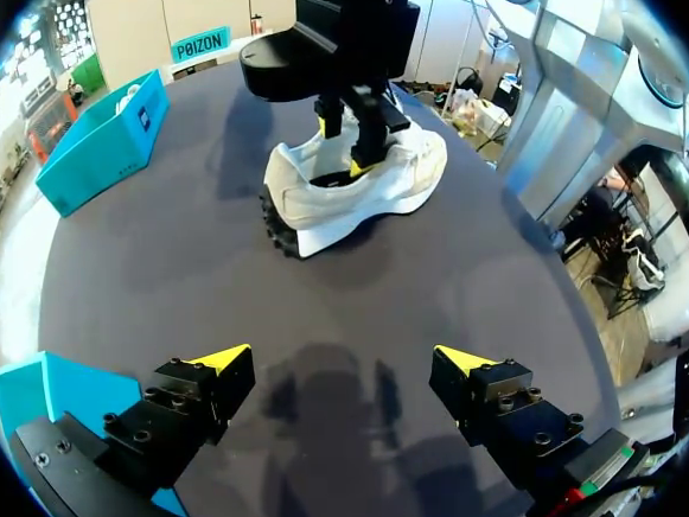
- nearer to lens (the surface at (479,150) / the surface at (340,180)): surface at (340,180)
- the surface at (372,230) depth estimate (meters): 0.31
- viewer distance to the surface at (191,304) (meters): 0.25
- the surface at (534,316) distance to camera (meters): 0.26
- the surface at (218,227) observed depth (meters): 0.31
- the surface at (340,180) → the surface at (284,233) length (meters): 0.10
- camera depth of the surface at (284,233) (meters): 0.27
